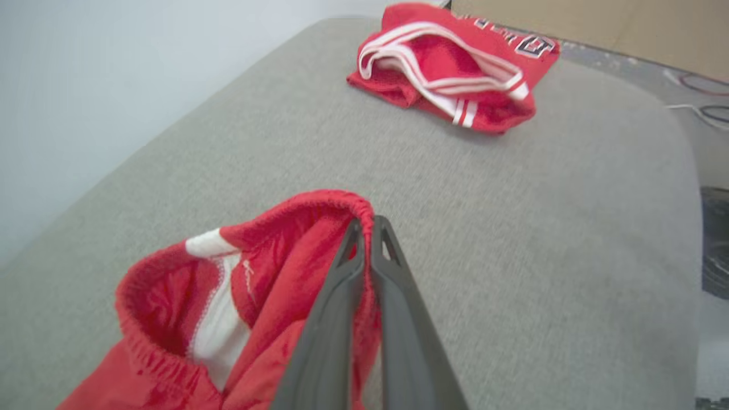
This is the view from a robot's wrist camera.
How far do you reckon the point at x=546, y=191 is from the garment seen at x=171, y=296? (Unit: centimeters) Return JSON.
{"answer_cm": 25.7}
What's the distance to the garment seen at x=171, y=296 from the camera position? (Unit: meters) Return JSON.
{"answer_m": 0.141}
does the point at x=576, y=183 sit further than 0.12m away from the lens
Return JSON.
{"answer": true}
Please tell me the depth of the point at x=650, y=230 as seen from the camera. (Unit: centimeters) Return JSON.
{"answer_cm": 19.5}
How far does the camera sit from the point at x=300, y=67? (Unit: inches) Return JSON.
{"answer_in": 12.6}
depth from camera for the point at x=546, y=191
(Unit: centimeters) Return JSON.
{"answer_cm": 20.8}
